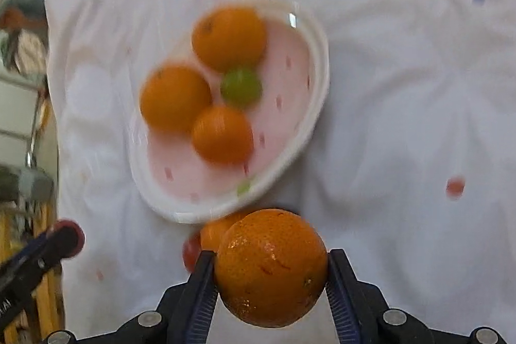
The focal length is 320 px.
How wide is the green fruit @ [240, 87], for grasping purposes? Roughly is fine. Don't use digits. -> thirty-one millimetres
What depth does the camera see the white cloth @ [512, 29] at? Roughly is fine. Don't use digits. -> one hundred forty-one millimetres
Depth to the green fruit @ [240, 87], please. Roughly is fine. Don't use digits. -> two hundred thirty-four millimetres
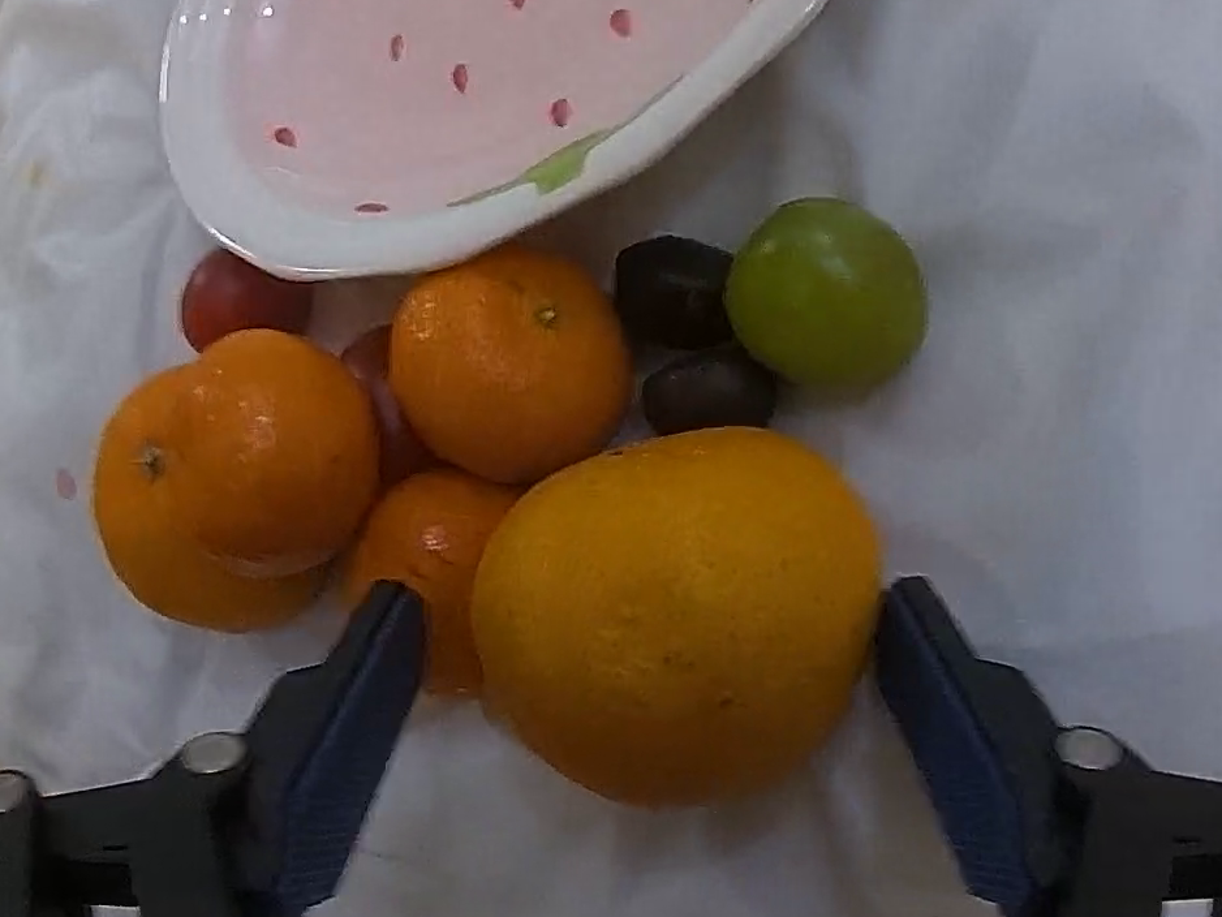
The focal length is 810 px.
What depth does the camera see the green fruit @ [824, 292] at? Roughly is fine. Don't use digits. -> one hundred eighteen millimetres
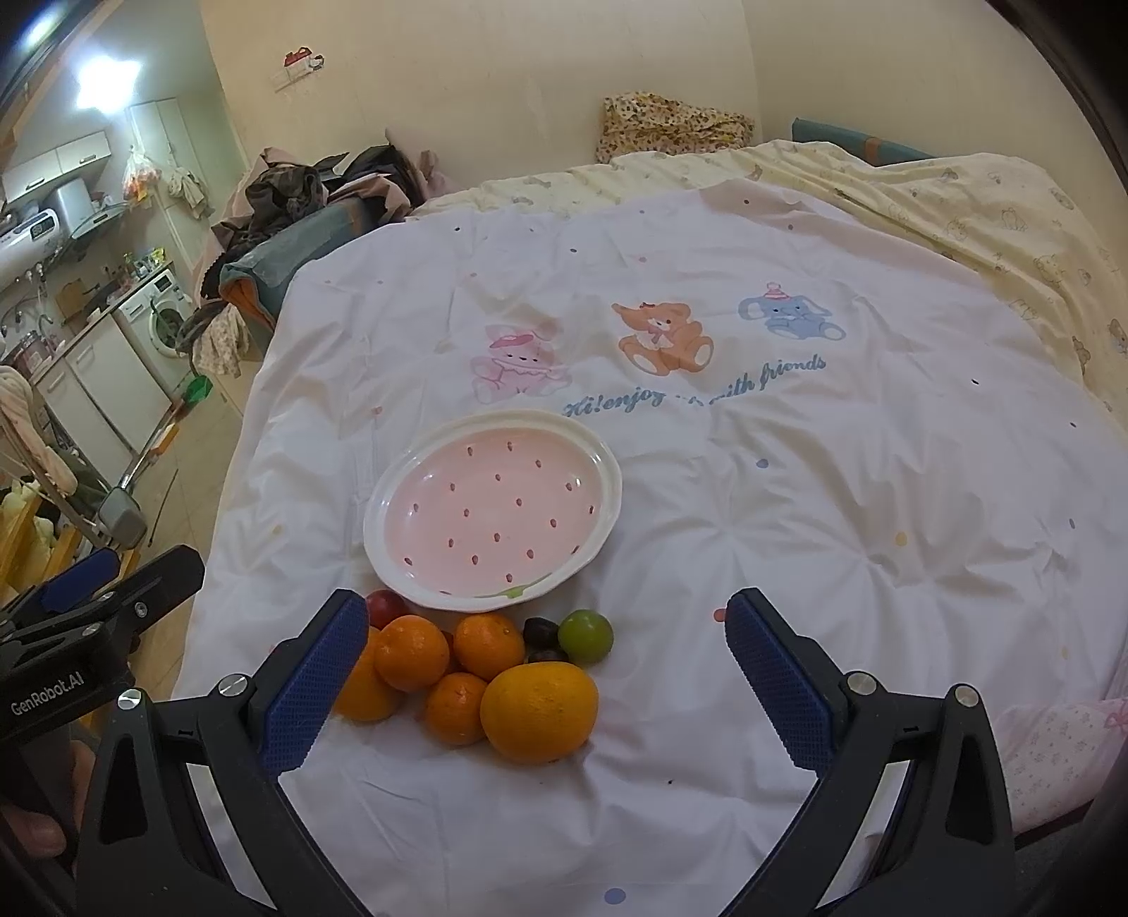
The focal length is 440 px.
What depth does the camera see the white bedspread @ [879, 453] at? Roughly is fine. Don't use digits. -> two hundred sixty-eight millimetres
